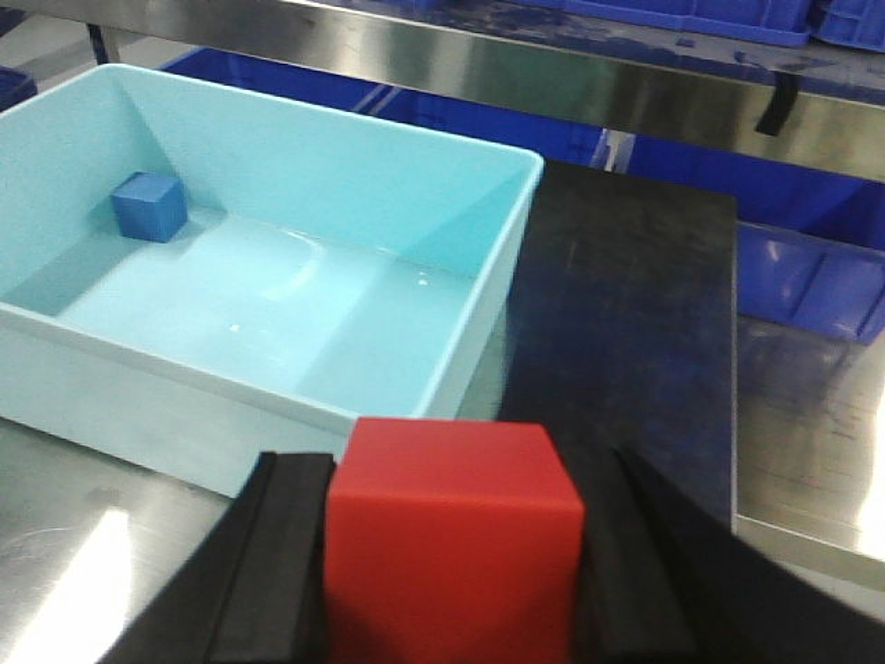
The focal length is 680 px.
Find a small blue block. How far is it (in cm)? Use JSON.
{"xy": [147, 206], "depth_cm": 47.2}
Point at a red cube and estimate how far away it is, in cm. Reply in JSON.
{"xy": [455, 519], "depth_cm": 9.1}
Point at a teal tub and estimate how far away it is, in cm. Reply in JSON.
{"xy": [168, 403], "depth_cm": 29.3}
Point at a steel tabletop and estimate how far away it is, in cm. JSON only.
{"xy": [71, 554], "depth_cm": 31.4}
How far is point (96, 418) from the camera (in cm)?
32.8
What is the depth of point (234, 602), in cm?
7.9
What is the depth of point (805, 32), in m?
0.663
